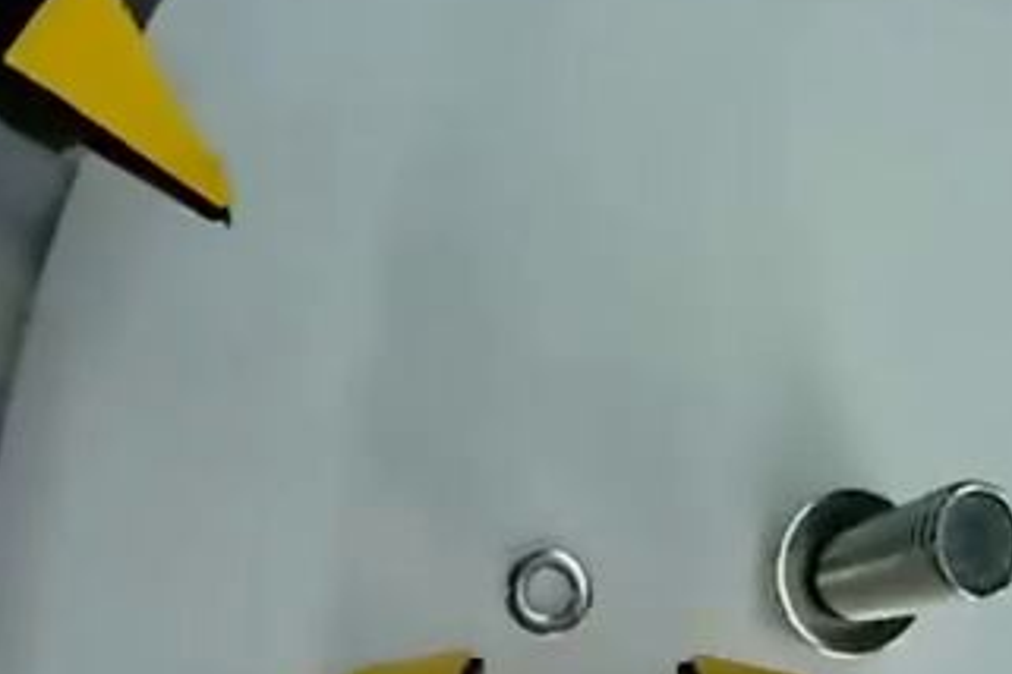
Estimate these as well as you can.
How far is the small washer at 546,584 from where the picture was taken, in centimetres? Close to 14.4 centimetres.
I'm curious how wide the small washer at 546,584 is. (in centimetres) Close to 1.8 centimetres.
